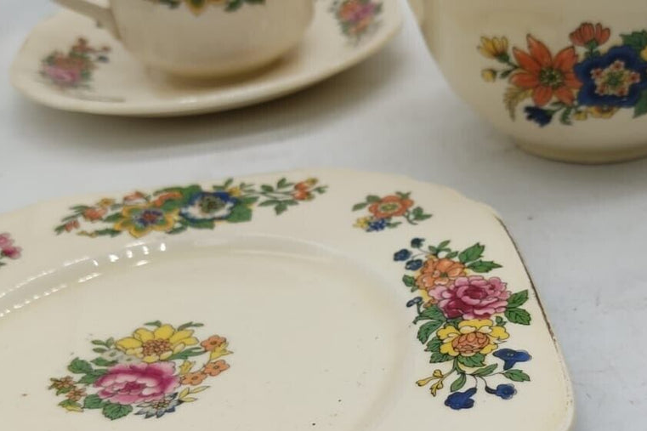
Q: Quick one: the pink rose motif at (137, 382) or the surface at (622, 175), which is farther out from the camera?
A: the surface at (622, 175)
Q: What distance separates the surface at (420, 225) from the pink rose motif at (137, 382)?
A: approximately 87 millimetres
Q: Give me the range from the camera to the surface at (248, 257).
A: approximately 407 millimetres
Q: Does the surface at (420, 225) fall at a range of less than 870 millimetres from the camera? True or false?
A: true
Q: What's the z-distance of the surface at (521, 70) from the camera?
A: approximately 400 millimetres
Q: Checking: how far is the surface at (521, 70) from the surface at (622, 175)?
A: approximately 58 millimetres
